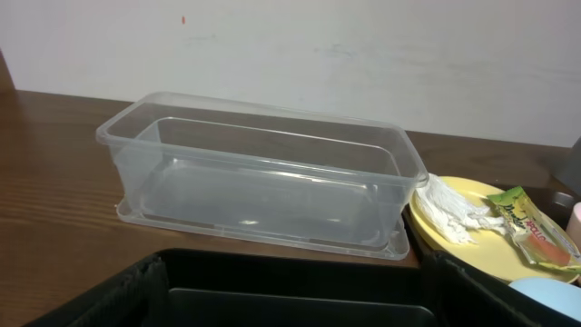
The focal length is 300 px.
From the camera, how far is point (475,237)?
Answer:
approximately 35.2 cm
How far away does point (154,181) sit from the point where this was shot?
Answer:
approximately 30.1 cm
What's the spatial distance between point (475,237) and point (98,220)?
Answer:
approximately 43.6 cm
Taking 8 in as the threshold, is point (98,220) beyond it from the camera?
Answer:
yes
